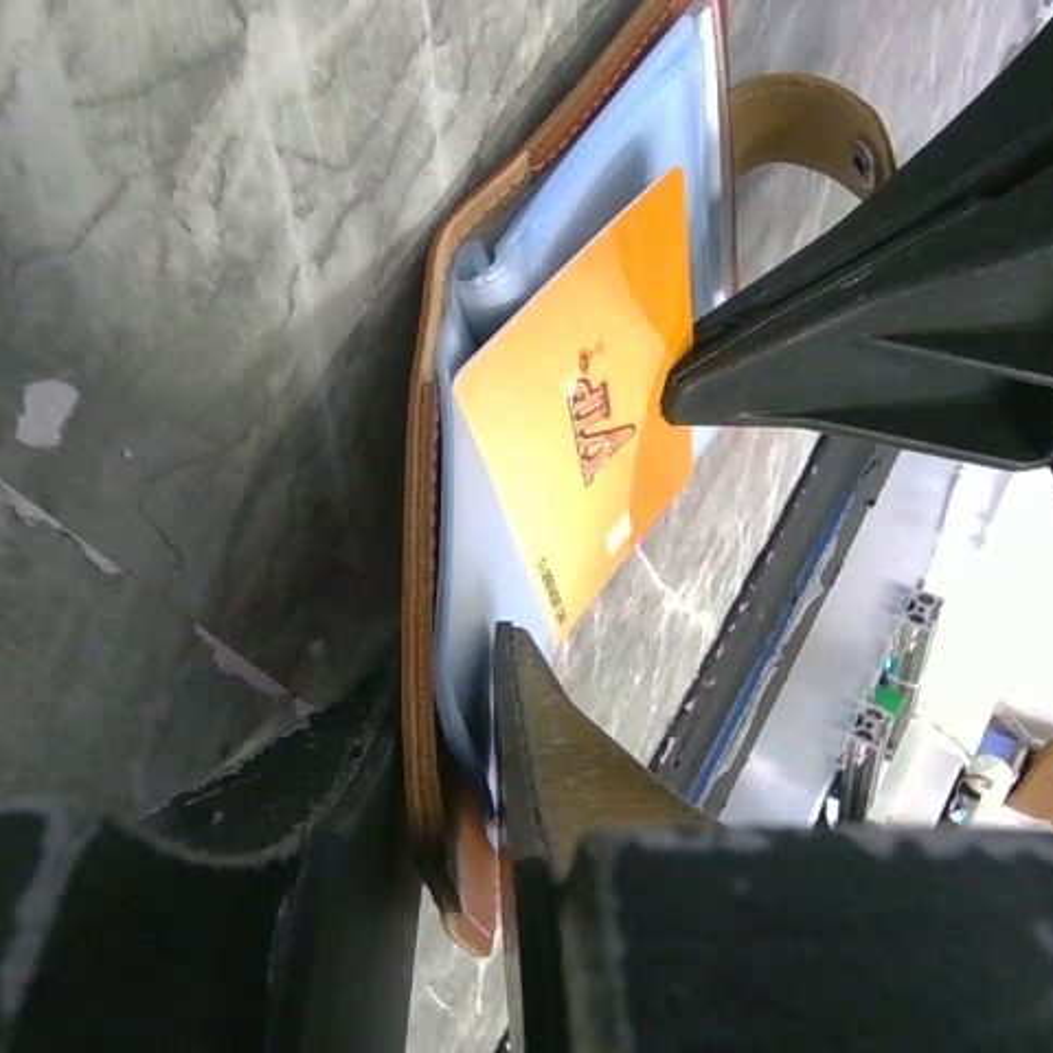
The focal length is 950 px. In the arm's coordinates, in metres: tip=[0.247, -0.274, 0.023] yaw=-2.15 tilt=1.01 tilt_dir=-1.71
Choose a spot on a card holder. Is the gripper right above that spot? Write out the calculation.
Card holder: at (652, 119)
Going straight down, the gripper lands at: (389, 609)
Gap right in the picture: about 0.050 m
Gap up in the picture: about 0.072 m
Picture right, in the arm's axes = (cos(yaw), sin(yaw)) = (cos(-2.15), sin(-2.15)) = (-0.547, -0.837)
Picture up, in the arm's axes = (-sin(yaw), cos(yaw)) = (0.837, -0.547)
Move = gap right * picture right + gap up * picture up = 0.050 * (-0.547, -0.837) + 0.072 * (0.837, -0.547) = (0.033, -0.081) m
New position = tip + move = (0.247, -0.274) + (0.033, -0.081) = (0.280, -0.355) m
Distance to move = sqrt(0.033^2 + (-0.081)^2) = 0.087 m
Lined up (within 0.02 m)? 0.087 >= 0.02, so no
